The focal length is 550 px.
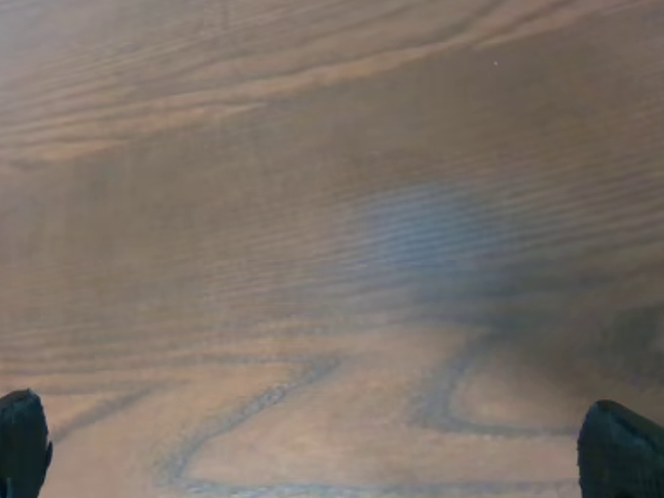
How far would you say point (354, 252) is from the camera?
31.5cm

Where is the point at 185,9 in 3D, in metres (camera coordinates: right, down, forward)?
(-0.118, -0.193, 0.433)

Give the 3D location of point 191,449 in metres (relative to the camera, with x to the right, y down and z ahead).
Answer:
(-0.075, 0.106, 0.291)

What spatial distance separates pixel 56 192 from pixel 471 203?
11.25 inches

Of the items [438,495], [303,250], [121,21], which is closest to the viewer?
[438,495]

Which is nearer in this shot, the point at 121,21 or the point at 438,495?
the point at 438,495

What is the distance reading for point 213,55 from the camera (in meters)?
0.405

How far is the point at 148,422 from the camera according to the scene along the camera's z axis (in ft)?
0.989

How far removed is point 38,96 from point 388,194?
12.10 inches

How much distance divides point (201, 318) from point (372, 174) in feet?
0.435

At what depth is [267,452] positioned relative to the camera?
11.07 inches

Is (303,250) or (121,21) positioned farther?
(121,21)

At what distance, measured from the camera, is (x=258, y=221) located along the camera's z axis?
0.337 m

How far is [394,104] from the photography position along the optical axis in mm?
349

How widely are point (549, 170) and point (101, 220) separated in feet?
0.929

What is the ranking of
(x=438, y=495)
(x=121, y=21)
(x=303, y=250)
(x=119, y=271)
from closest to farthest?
(x=438, y=495) → (x=303, y=250) → (x=119, y=271) → (x=121, y=21)

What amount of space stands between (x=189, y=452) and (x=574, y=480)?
0.613 feet

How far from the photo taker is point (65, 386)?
322 mm

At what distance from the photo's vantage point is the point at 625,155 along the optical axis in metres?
0.301

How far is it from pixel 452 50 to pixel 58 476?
0.348 metres

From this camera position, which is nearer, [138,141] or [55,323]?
[55,323]

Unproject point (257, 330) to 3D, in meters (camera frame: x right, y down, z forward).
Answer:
(-0.042, 0.046, 0.309)

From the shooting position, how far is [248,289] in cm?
32.0
